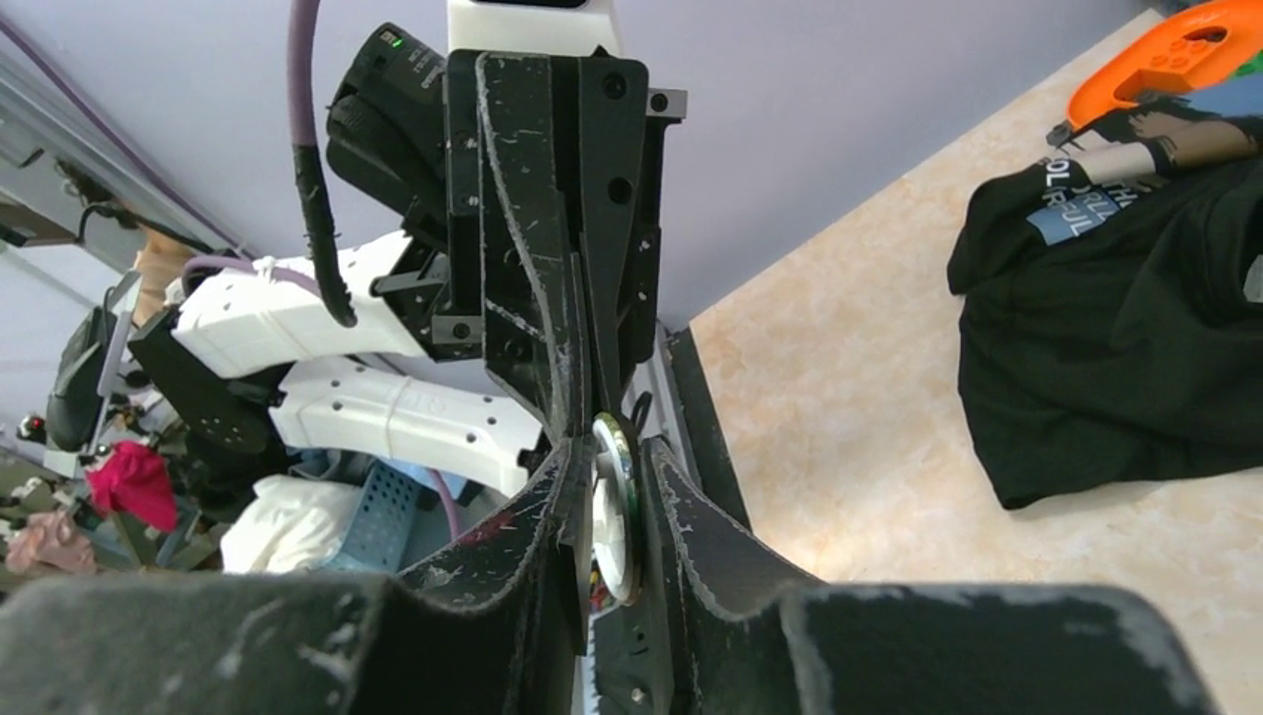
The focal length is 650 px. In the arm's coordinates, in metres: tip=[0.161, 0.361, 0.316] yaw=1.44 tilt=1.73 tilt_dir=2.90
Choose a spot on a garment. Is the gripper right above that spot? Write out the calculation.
Garment: at (1107, 252)
Going straight down, the gripper lands: below the image
Error right in the image ≈ 0.194 m
Error up in the image ≈ 0.243 m
Image right, in the arm's axes = (cos(yaw), sin(yaw)) = (cos(1.44), sin(1.44)) = (0.130, 0.991)
Image up, in the arm's axes = (-sin(yaw), cos(yaw)) = (-0.991, 0.130)
Move = error right · image right + error up · image up = 0.194 · (0.130, 0.991) + 0.243 · (-0.991, 0.130) = (-0.216, 0.224) m
Goal = tip + move = (0.161, 0.361) + (-0.216, 0.224) = (-0.055, 0.585) m
Length of the move = √((-0.216)² + 0.224²) = 0.311 m
Lined up (within 0.02 m)? 0.311 ≥ 0.02, so no
